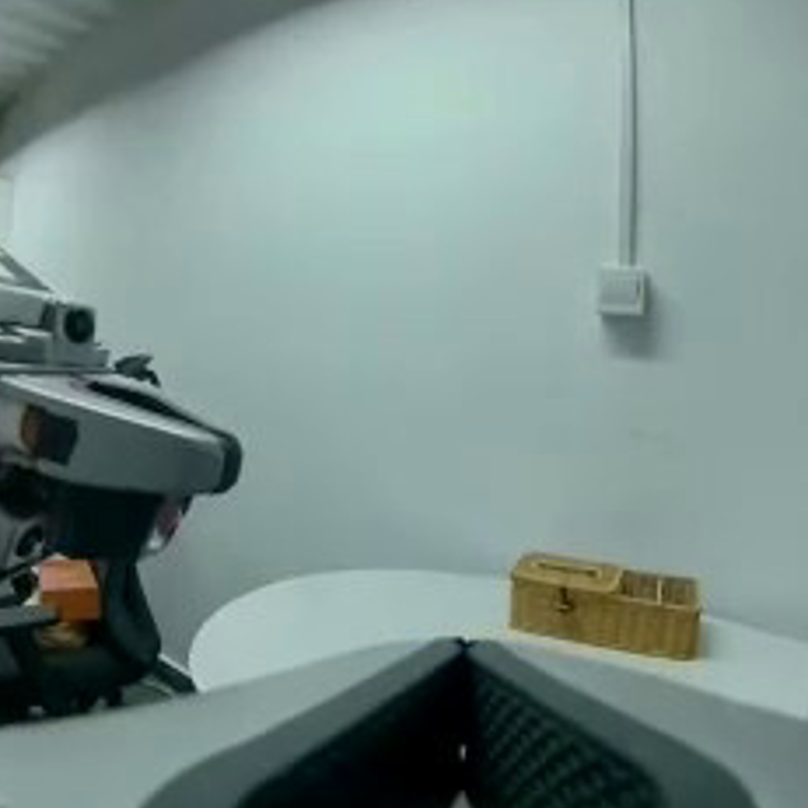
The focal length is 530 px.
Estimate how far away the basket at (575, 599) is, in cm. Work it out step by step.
Actual span ≈ 30.3 cm
Edge pixels: (512, 590), (699, 621)
Span in pixels = √((699 - 512)² + (621 - 590)²) = 190 px
Distance from the camera = focal length · actual span / span in pixels = 530 · 30.3 / 190 = 84.5 cm
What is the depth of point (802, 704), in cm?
61.6
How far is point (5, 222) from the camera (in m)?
2.28
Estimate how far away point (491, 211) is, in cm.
110.5
